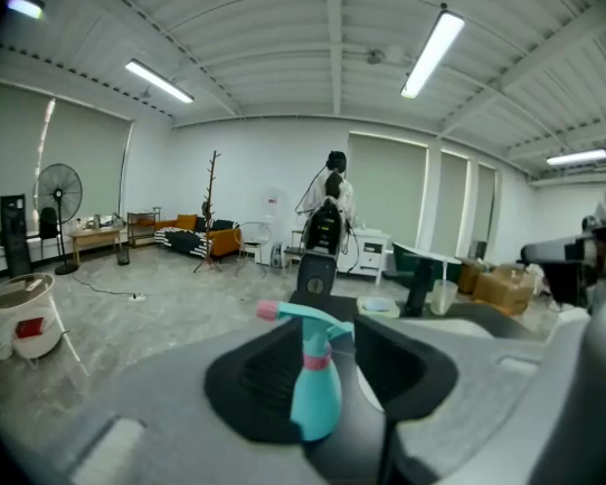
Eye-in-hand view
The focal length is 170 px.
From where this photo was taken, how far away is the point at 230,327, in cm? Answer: 128.4 cm
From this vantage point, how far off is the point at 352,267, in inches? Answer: 96.2 in
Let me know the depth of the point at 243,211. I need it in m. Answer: 2.991 m
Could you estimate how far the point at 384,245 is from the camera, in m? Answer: 2.320 m
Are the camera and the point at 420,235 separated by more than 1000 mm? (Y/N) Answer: Y
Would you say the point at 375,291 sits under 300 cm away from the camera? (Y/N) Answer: Y
